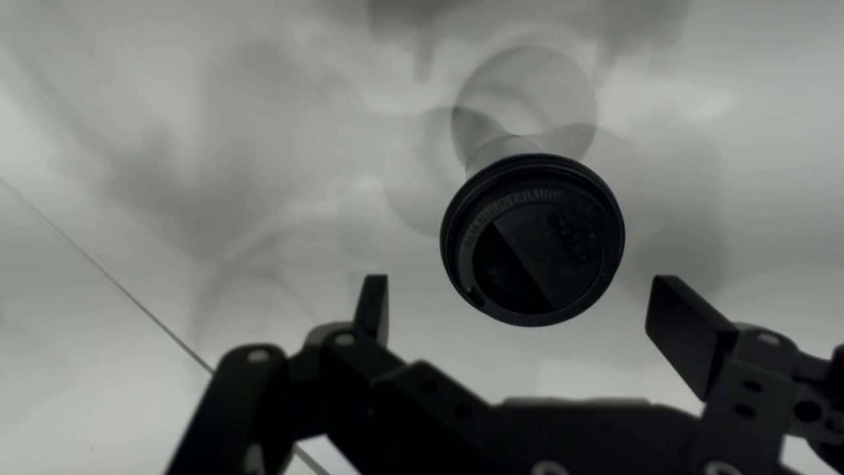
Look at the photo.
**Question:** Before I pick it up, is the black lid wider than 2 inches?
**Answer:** yes

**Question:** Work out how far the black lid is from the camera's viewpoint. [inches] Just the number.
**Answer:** 7.8

